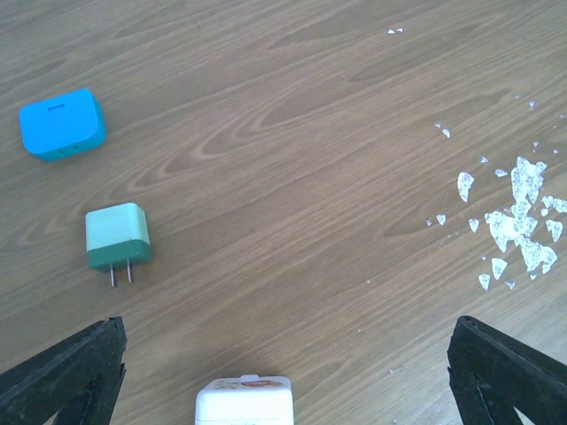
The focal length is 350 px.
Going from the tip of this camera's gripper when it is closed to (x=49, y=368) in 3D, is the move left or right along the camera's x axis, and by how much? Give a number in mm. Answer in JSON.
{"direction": "left", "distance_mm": 44}

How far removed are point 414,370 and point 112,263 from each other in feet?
0.775

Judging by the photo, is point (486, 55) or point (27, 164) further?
point (486, 55)

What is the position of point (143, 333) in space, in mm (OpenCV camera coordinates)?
(-105, 89, 262)

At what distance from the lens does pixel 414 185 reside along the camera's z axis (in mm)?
299

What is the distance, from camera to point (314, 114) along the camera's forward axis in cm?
32.1

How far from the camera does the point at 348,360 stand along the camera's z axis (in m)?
0.256

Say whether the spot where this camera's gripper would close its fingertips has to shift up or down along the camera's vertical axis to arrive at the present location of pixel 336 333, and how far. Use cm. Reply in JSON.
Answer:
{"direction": "down", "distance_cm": 5.4}

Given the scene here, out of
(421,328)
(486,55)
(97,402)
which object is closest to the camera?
(97,402)

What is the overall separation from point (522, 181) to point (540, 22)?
18.6 centimetres

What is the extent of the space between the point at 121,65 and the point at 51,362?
344 millimetres

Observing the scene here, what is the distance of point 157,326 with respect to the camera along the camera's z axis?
0.866 ft

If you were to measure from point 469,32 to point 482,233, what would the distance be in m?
0.214

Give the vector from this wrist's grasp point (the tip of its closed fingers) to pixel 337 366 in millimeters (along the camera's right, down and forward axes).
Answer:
(40, 76, 160)

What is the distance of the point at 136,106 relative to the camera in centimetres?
32.4

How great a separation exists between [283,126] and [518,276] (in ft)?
0.764

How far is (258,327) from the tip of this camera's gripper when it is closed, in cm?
17.7

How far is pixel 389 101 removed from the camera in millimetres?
326

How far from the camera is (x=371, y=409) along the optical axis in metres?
0.246

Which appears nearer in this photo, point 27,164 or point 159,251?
point 159,251

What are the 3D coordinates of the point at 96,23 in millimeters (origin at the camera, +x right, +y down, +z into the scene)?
(-192, -199, 355)

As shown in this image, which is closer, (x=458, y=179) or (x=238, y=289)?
(x=238, y=289)

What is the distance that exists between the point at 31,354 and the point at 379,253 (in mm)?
278

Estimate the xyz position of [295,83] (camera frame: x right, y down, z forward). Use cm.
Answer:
(1.3, -12.7, 33.2)

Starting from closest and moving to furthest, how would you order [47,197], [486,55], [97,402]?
[97,402]
[47,197]
[486,55]

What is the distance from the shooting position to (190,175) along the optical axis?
30.2cm

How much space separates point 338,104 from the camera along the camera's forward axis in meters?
0.324
